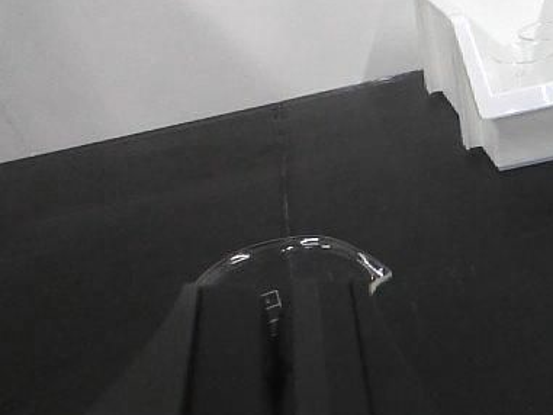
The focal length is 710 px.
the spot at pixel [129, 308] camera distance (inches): 19.1
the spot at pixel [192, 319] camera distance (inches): 4.0
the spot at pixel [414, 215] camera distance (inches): 19.9
